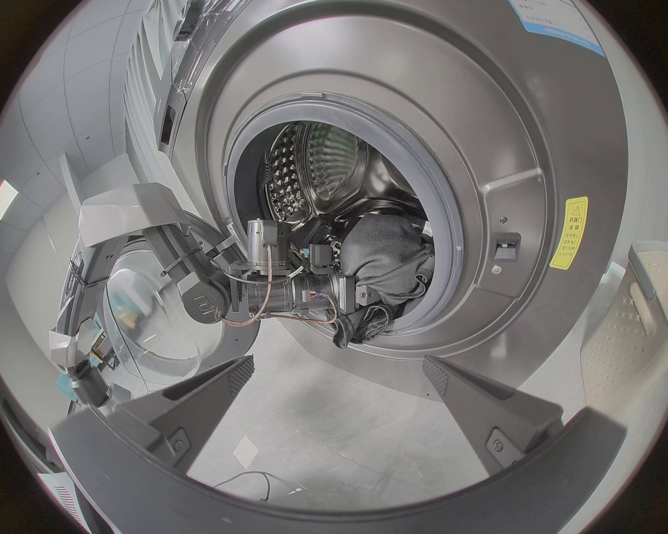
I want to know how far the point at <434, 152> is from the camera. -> 9.6 cm
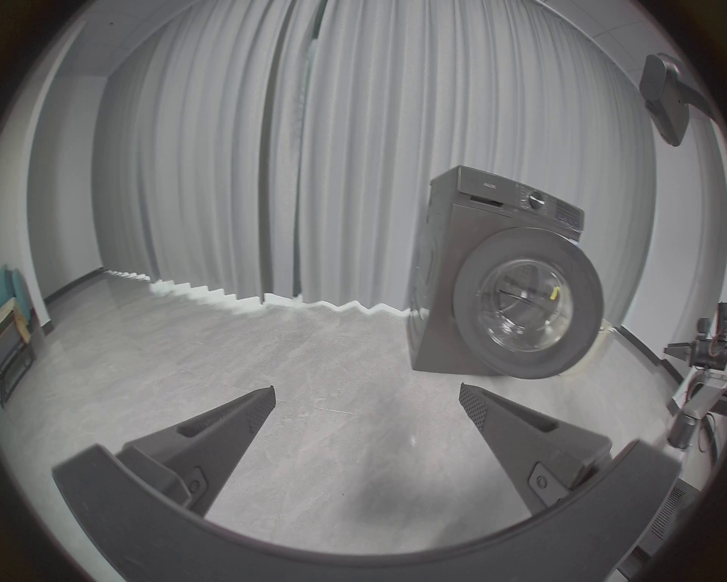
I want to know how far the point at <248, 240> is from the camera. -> 102.1 cm
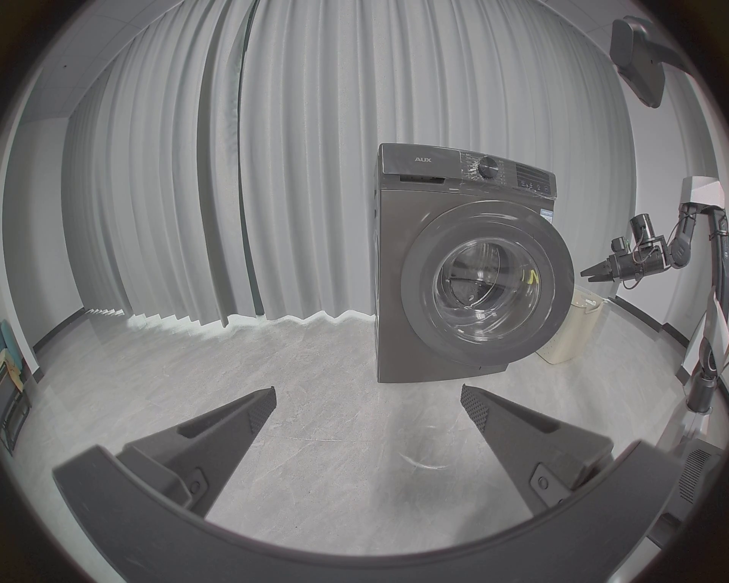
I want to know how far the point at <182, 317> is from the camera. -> 108.0 cm
